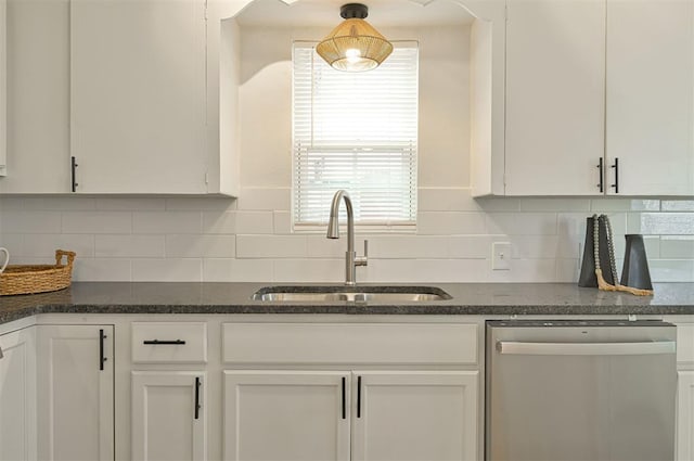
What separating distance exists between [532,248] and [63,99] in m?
2.12

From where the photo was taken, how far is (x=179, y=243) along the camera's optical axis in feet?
7.20

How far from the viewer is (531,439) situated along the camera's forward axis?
1.57 metres

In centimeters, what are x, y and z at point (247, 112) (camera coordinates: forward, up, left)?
(220, 55, 46)

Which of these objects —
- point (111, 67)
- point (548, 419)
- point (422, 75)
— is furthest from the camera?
point (422, 75)

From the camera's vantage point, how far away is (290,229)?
2.21 meters

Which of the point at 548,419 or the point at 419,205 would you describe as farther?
the point at 419,205

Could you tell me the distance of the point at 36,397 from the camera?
161 centimetres

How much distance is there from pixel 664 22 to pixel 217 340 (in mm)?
2104

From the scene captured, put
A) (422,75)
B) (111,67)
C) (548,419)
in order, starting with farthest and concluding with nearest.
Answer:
1. (422,75)
2. (111,67)
3. (548,419)

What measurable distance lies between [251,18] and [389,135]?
32.0 inches

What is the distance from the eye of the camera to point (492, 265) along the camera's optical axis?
2201mm

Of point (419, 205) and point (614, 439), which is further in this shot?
point (419, 205)

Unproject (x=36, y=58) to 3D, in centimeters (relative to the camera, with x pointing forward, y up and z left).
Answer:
(188, 69, 124)

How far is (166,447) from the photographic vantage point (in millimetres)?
1615

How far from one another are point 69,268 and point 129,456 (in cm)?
82

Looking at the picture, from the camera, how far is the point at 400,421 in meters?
1.61

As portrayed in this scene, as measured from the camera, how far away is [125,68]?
1.87 meters

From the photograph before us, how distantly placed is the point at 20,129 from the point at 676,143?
8.59 feet

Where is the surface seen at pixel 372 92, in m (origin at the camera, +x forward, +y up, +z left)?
(2.22, 0.65, -0.12)

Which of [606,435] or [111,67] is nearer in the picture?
[606,435]

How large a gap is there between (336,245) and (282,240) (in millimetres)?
255

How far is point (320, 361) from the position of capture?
161 centimetres
